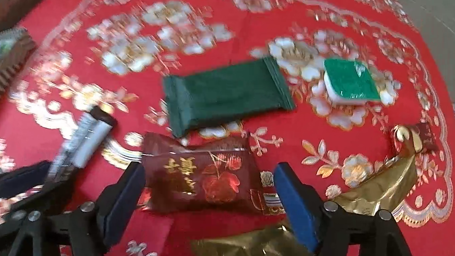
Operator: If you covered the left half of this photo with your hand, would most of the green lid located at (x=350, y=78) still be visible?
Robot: Yes.
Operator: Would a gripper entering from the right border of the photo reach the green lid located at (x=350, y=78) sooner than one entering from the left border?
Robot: Yes.
